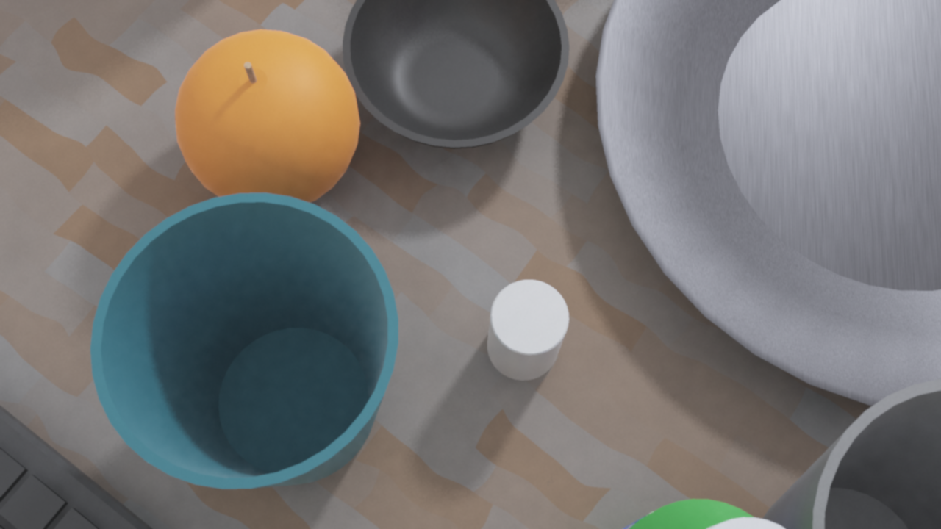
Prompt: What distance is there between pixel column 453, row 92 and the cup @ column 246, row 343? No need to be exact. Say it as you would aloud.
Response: Thirteen centimetres

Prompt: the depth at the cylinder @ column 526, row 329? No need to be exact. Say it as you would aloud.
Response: Thirty-five centimetres

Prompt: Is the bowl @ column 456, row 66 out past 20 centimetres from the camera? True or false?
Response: True

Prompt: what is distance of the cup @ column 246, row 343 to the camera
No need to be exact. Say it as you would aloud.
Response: Thirty-eight centimetres

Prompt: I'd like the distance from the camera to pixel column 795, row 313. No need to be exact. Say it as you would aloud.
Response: Thirty-eight centimetres

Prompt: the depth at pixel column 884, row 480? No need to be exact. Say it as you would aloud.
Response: Thirty-five centimetres

